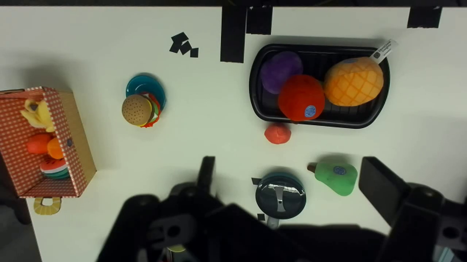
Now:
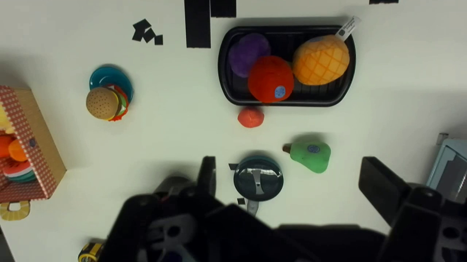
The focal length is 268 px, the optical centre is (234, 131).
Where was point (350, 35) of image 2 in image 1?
[385, 58]
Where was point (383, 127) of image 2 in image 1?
[415, 154]
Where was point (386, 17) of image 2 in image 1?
[424, 42]
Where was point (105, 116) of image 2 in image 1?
[138, 123]
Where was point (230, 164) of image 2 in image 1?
[252, 178]
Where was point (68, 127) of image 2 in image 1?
[102, 130]
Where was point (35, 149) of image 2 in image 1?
[71, 149]
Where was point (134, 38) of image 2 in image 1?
[171, 49]
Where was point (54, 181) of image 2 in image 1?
[85, 180]
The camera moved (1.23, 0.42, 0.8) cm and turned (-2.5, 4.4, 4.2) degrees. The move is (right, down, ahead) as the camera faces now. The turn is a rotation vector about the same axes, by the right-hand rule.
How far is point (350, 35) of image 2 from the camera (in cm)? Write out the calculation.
In image 1: (385, 58)
Lens distortion: small
Without the rotation = (385, 58) rotated by (2.5, -4.4, -4.2) degrees = (355, 38)
Parallax in x = 355 − 350 = 5 px, too small to triangulate
Estimated depth ≈ 48.5 cm
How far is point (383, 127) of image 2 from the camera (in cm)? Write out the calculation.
In image 1: (415, 154)
Lens distortion: small
Without the rotation = (415, 154) rotated by (2.5, -4.4, -4.2) degrees = (387, 130)
Parallax in x = 387 − 383 = 4 px, too small to triangulate
Estimated depth ≈ 56.1 cm
